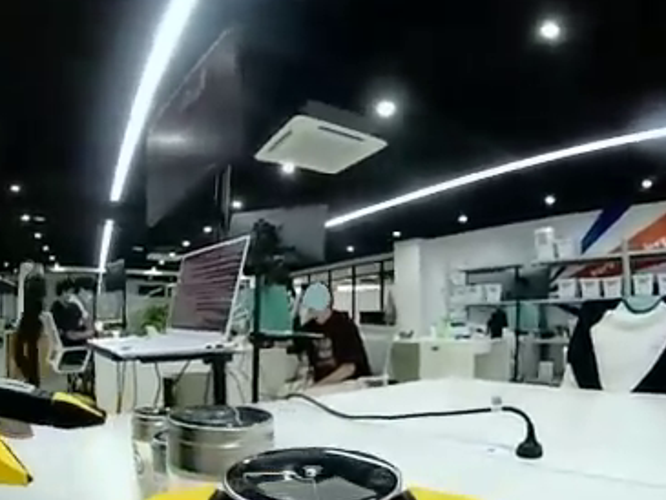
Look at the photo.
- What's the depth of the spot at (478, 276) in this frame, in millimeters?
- approx. 5577 millimeters
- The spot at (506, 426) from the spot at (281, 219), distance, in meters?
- approx. 1.859 meters
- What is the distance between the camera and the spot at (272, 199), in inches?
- approx. 207.6 inches
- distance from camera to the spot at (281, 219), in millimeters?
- approx. 2243 millimeters
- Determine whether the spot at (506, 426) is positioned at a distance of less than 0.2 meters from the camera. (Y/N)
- N
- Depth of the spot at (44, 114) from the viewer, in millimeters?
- approx. 2781 millimeters
